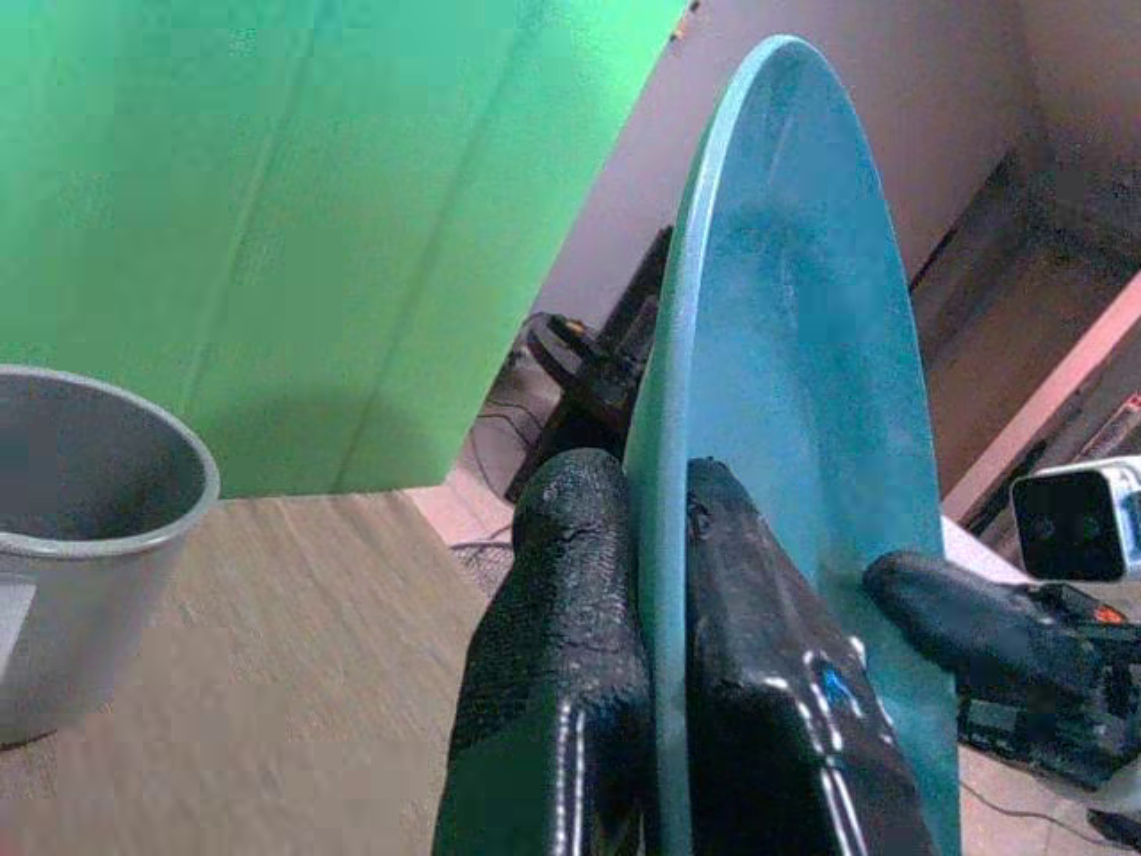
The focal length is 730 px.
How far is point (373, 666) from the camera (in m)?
0.33
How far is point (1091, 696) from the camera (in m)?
0.21
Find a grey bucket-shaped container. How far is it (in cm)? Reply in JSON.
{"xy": [65, 607], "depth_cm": 20.5}
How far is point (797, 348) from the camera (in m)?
0.20
